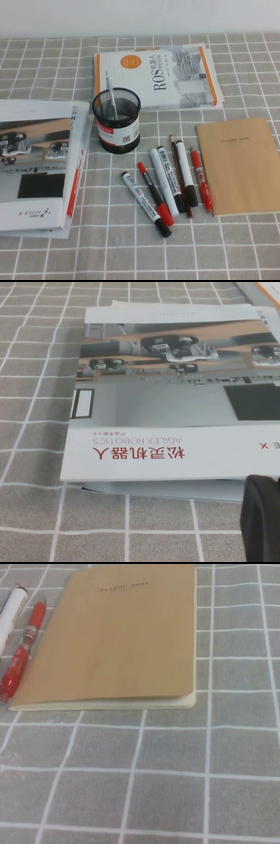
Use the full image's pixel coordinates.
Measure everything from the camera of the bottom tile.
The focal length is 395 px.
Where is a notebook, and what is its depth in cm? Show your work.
Pixel: (122, 634)
Opposite edges: (43, 634), (195, 632)
Span in the image = sqrt((195 - 43)**2 + (634 - 632)**2) = 152 px
Actual span ~ 13.7 cm
Distance from the camera = focal length * actual span / span in the image = 395 * 13.7 / 152 = 35.6 cm
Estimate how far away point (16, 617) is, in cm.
37.8
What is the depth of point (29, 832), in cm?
23.2
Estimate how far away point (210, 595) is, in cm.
38.6
